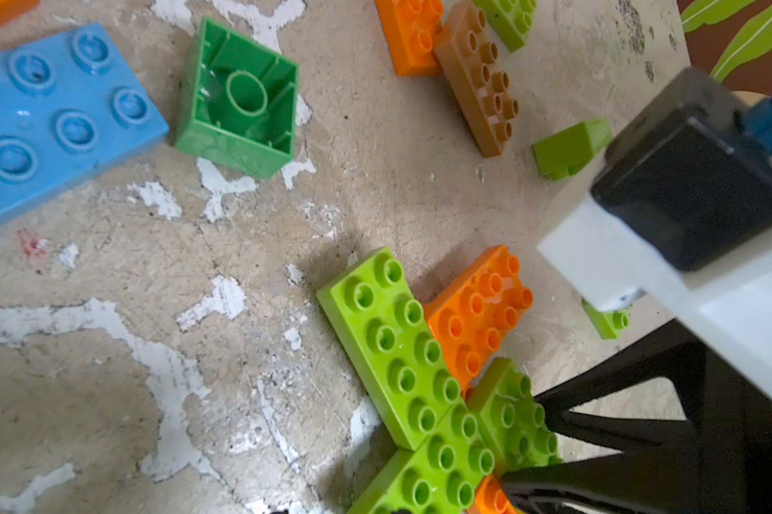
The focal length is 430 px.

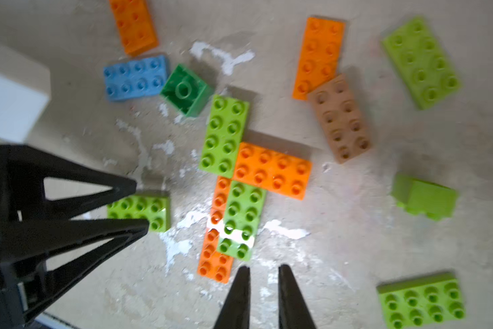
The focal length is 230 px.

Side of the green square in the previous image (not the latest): left.
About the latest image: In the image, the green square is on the right.
